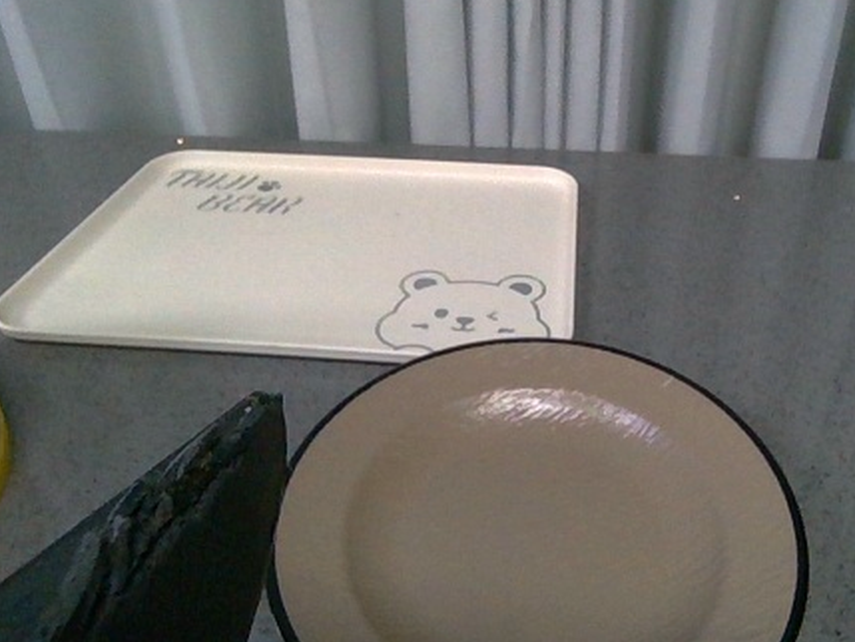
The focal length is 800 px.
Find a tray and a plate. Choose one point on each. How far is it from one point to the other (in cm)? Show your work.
Tray: pixel (264, 262), depth ≈ 57.5 cm
Plate: pixel (535, 541), depth ≈ 36.0 cm
Offset in the image plane ≈ 22.9 cm
Depth offset = 57.5 - 36.0 = 21.5 cm
Distance = sqrt(offset in the image plane^2 + depth offset^2) = sqrt(22.9^2 + 21.5^2) = 31.4 cm
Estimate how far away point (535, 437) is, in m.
0.412
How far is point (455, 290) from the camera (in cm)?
54.7
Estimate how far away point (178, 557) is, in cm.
7.4
